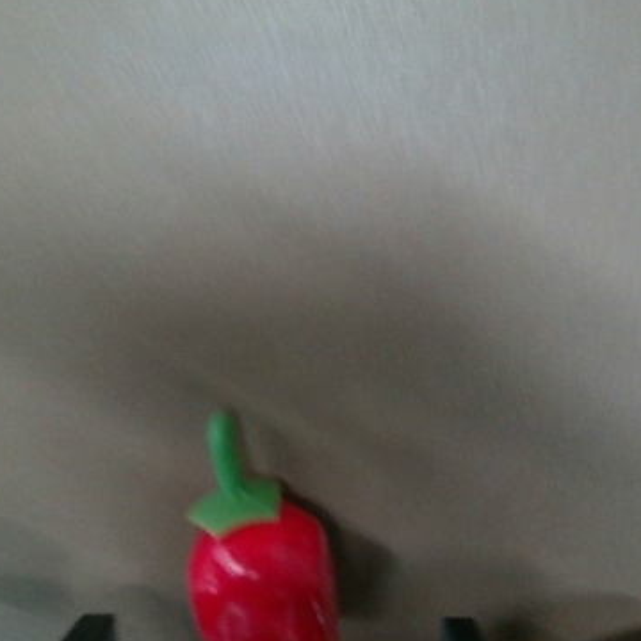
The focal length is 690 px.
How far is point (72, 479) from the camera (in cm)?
15.5
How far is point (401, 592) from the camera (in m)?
0.164
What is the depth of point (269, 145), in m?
0.132
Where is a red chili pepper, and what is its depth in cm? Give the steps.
Position in the image: (264, 592)
Endpoints: (196, 614), (336, 601)
Size in pixels = sqrt((336 - 196)^2 + (614 - 601)^2) = 141 px
Real size ≈ 2.9 cm
Depth = focal length * real size / size in pixels = 690 * 2.9 / 141 = 14.2 cm
